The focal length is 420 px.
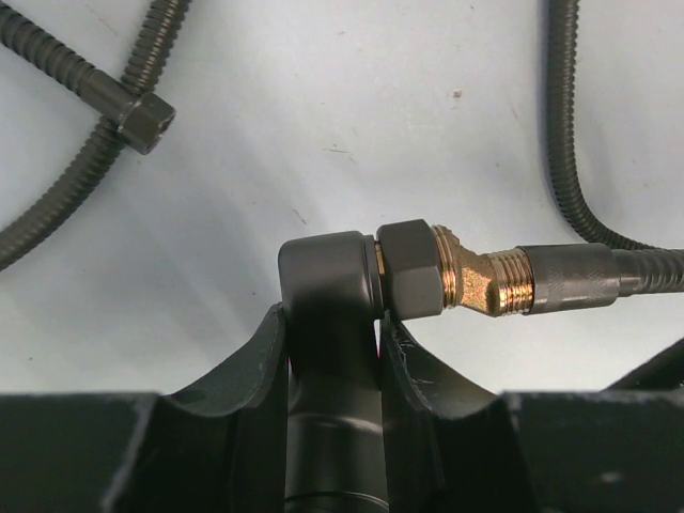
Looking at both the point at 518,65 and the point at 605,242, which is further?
the point at 605,242

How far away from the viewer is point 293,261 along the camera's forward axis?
11.4 centimetres

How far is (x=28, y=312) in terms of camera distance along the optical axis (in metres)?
0.20

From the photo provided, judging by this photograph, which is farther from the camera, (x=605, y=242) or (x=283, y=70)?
(x=605, y=242)

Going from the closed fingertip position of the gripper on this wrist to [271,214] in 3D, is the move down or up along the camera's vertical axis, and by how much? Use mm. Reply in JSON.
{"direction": "up", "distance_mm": 41}

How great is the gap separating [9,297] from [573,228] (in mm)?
310

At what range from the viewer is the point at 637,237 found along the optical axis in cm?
27.5

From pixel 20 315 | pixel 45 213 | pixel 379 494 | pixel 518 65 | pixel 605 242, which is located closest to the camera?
pixel 379 494

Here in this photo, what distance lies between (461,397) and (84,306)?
0.20 m

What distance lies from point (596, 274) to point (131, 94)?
0.18 metres

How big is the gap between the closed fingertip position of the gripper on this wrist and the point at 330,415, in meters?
0.04

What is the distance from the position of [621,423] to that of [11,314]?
249 millimetres

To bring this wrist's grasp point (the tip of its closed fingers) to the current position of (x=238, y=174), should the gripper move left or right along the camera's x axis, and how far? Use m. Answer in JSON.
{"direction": "left", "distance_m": 0.051}

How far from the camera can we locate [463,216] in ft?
0.79

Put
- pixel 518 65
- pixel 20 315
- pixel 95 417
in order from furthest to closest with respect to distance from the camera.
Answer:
pixel 518 65 > pixel 20 315 > pixel 95 417

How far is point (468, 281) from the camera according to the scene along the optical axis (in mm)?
118

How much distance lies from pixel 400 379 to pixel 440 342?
7.45 inches

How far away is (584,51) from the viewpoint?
0.23m

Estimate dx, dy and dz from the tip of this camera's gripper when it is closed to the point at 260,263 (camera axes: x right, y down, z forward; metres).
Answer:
(-0.044, -0.016, 0.073)

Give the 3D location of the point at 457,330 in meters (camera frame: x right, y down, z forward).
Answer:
(0.071, 0.045, 0.265)

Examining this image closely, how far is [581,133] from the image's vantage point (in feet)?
0.80

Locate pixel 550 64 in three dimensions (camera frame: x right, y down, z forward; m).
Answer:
(0.109, -0.104, 0.220)

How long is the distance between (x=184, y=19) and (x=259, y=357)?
16.1cm

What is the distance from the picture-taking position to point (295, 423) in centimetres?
10.6

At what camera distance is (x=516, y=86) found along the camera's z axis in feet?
0.74

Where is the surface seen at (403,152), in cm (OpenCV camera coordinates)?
(3.1, -5.7, 22.2)

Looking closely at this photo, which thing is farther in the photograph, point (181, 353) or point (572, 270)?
point (181, 353)
